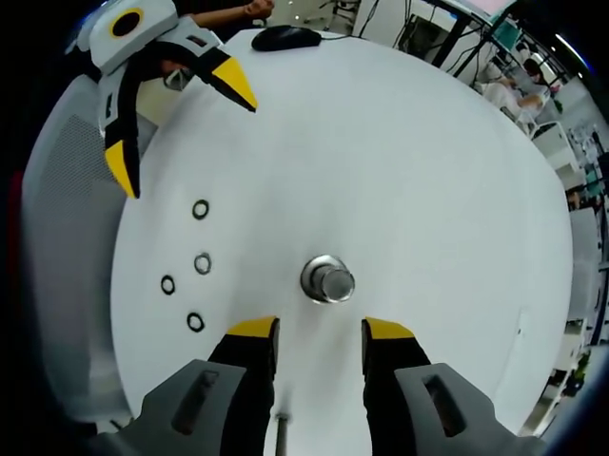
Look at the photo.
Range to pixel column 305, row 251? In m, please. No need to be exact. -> 0.16m
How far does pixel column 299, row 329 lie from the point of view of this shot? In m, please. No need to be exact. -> 0.15m
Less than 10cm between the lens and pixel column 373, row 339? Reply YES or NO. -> YES
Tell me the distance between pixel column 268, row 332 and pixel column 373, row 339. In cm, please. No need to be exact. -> 5cm
